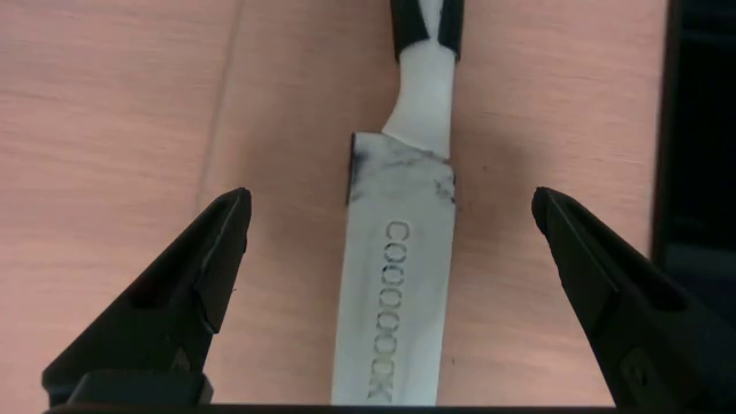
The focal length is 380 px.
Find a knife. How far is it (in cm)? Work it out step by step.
Position in the image: (403, 176)
Opposite edges: (347, 198), (455, 206)
Size in pixels = √((455 - 347)² + (206 - 198)²) = 108 px
Physical size ≈ 4.1 cm
Distance = focal length · physical size / size in pixels = 380 · 4.1 / 108 = 14.4 cm
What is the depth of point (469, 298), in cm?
17.0
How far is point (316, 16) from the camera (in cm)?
19.0
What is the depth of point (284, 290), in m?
0.172
